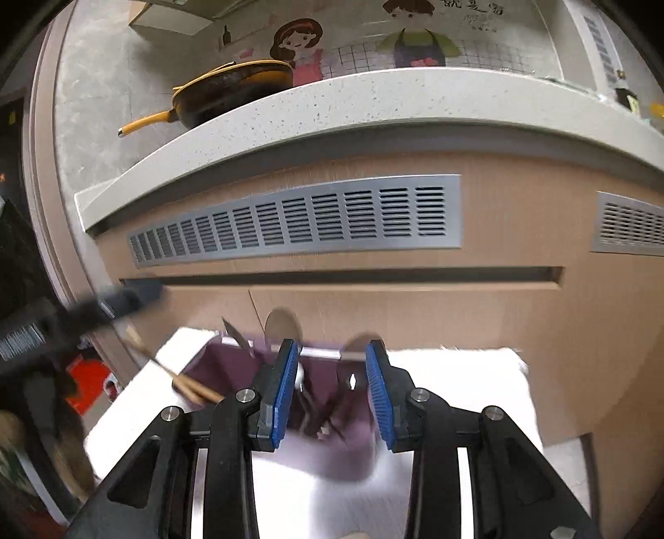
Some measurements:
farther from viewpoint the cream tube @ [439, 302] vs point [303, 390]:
no cream tube in this image
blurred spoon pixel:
[284, 325]
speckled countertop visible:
yes
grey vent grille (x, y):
[298, 219]
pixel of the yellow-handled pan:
[228, 91]
